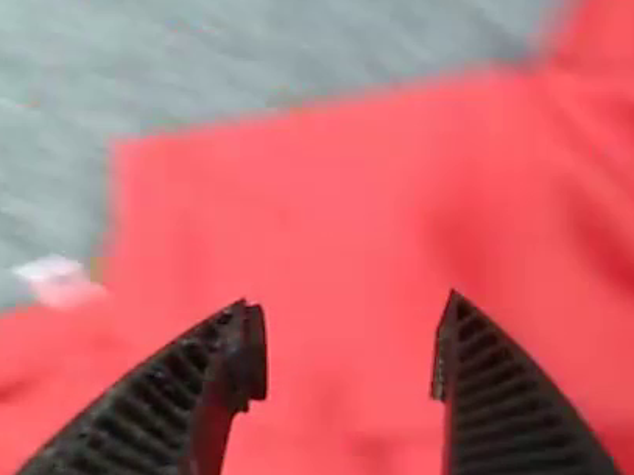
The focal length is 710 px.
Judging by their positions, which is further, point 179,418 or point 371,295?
point 371,295

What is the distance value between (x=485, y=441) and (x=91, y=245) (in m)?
0.134

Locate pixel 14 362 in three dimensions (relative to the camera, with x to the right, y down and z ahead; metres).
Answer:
(-0.089, 0.037, 0.204)

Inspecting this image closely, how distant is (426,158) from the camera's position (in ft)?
0.627

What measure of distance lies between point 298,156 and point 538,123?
63mm

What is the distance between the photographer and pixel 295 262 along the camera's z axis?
197 mm

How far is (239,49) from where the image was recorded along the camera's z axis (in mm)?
186

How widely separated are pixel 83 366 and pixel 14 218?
0.047m

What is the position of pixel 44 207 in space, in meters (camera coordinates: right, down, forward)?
(-0.076, -0.008, 0.195)

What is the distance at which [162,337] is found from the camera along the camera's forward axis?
0.201 meters

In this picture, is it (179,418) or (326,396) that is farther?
(326,396)

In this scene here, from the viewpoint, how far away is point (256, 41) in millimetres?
186

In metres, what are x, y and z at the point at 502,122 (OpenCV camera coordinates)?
(0.049, -0.030, 0.189)

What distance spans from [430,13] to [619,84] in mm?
52

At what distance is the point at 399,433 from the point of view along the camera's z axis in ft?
0.672

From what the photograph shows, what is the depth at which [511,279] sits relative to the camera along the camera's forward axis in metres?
0.196

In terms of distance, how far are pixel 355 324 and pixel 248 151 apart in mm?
57

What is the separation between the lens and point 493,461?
93 mm

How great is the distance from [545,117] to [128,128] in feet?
0.364

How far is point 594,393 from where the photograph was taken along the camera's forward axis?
7.85 inches
